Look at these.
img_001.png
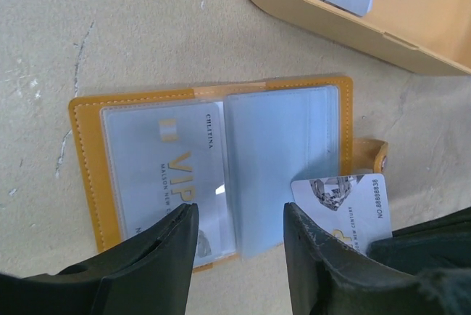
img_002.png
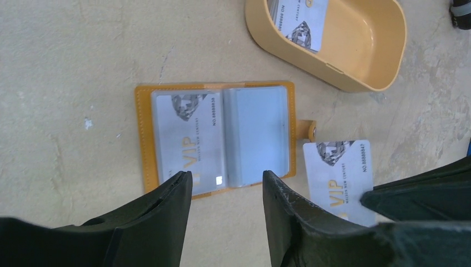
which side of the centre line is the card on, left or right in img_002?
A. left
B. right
B

